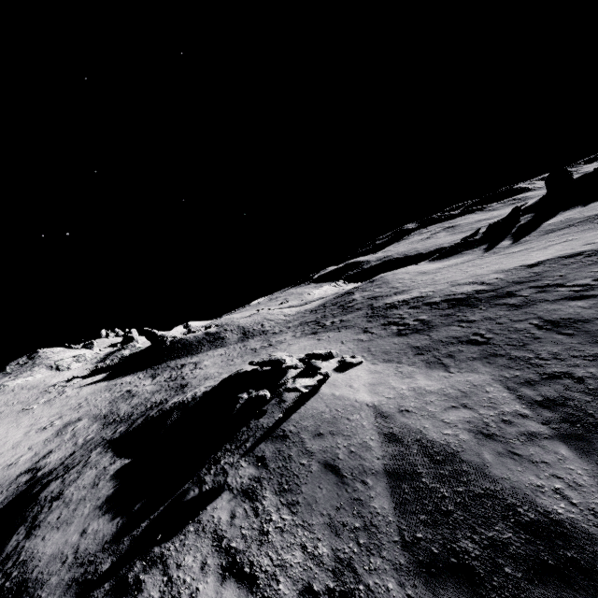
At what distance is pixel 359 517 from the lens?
271 inches

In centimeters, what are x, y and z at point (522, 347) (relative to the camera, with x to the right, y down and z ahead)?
(774, 166, 1034)

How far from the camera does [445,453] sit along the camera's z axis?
293 inches

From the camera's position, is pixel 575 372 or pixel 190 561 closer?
pixel 190 561

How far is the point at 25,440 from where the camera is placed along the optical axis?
24.6 m

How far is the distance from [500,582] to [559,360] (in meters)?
6.67

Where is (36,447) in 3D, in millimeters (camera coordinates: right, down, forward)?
(-19791, 11183, 22578)

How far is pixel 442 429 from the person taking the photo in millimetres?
8172

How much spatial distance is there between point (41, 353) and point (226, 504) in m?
65.7

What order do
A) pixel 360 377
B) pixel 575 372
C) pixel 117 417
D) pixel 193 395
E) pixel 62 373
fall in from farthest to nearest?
pixel 62 373 → pixel 117 417 → pixel 193 395 → pixel 360 377 → pixel 575 372

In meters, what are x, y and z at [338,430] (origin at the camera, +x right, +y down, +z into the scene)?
(1.28, 4.23, 9.63)

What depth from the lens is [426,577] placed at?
5.46 m

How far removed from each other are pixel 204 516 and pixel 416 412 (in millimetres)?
6622

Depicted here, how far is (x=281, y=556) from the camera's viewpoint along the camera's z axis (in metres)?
6.52

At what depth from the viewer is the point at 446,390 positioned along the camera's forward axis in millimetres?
9688

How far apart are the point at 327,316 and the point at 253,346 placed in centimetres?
839

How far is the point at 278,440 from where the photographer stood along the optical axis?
33.1 feet

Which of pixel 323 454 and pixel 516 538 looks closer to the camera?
pixel 516 538

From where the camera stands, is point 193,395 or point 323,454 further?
point 193,395

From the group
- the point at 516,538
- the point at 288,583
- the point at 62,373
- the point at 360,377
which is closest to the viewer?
the point at 516,538

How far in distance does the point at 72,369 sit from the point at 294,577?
5703 cm

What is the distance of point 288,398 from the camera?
1229 centimetres

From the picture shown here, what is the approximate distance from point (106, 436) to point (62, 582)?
12996mm
